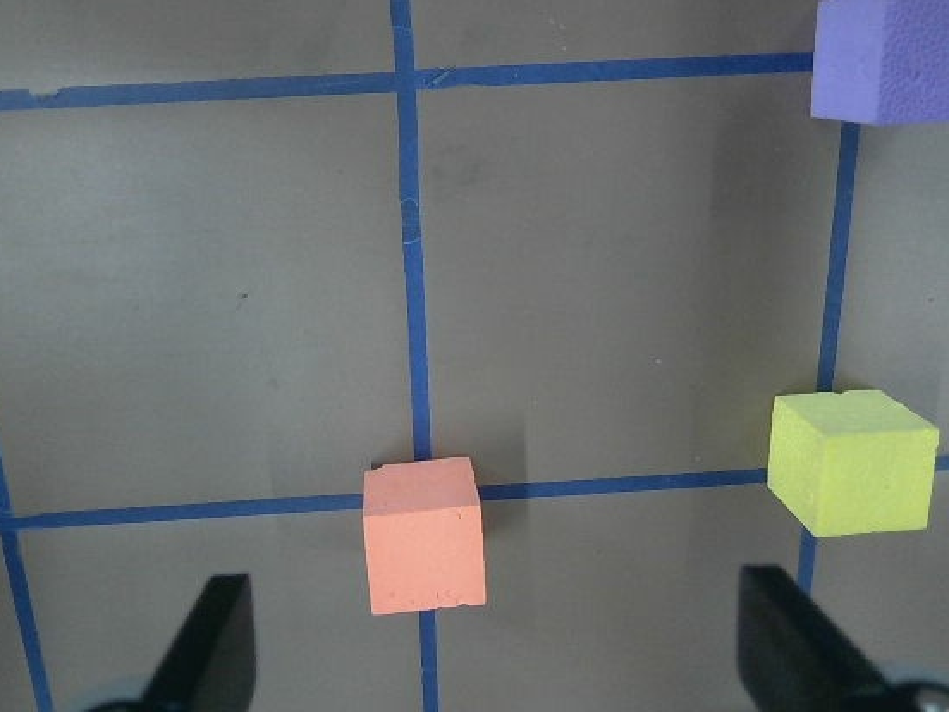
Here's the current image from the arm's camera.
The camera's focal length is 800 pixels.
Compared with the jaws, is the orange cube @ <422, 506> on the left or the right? left
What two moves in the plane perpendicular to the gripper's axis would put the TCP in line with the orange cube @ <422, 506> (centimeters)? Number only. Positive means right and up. (-1.8, -7.6)
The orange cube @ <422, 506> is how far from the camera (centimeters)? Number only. 41.2
